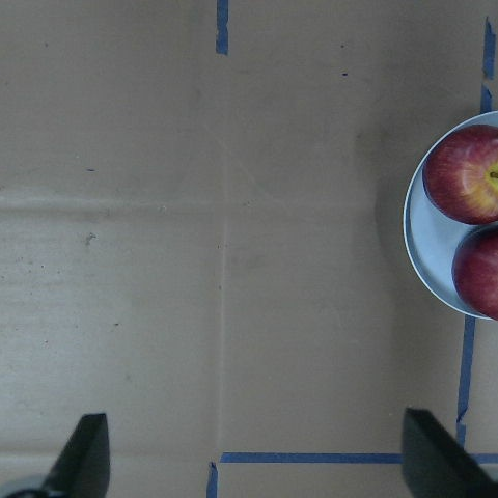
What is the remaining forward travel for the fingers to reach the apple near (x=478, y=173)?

212 mm

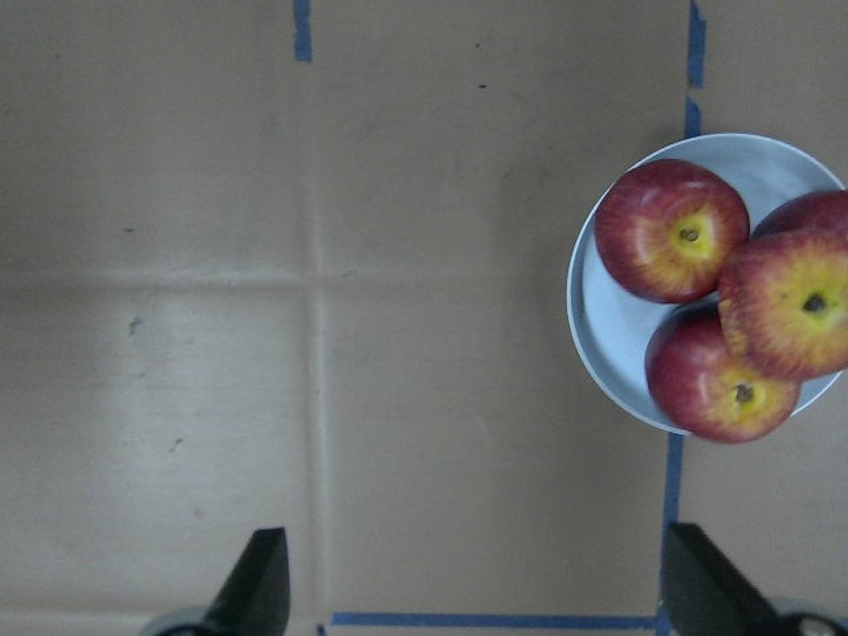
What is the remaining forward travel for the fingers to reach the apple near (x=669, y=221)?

158 mm

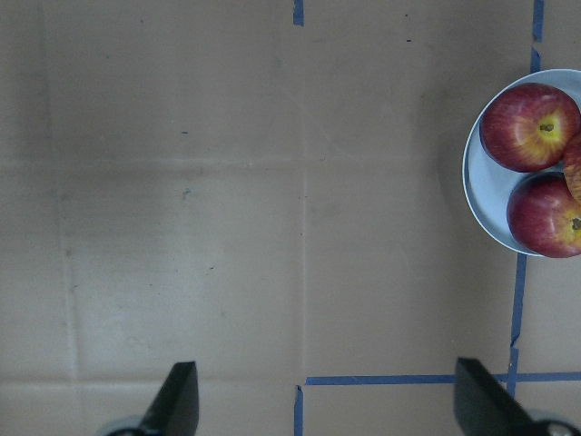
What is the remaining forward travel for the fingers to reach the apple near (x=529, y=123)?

207 mm

